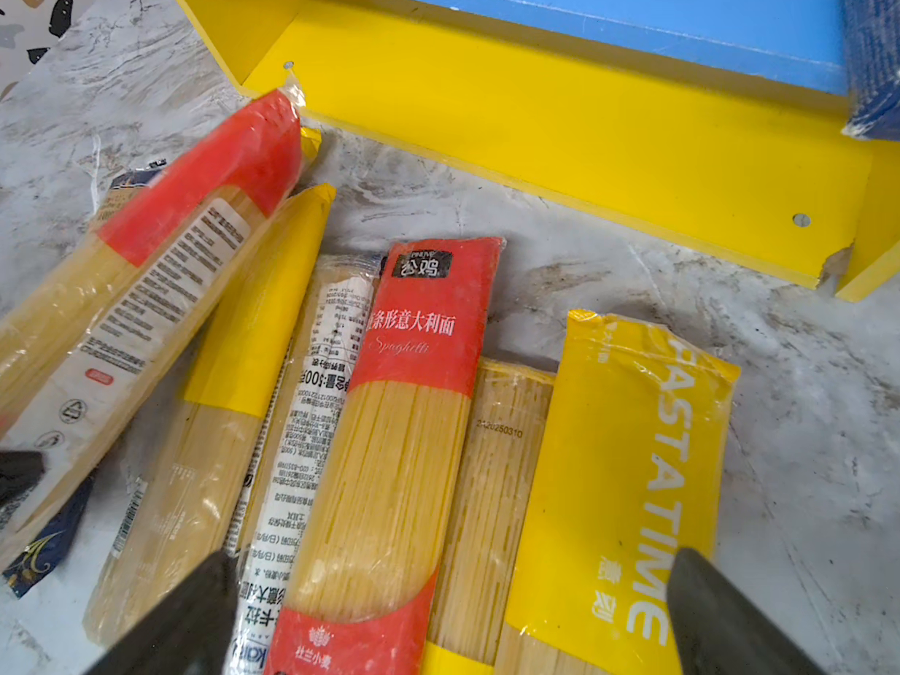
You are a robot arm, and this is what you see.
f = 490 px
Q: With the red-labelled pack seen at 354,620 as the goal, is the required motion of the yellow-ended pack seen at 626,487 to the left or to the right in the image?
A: Left.
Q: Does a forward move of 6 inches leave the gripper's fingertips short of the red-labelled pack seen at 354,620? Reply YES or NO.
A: NO.
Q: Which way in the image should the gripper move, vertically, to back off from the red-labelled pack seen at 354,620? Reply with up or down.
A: Up.
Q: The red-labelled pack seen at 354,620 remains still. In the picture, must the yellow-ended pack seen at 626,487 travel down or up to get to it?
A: Down.
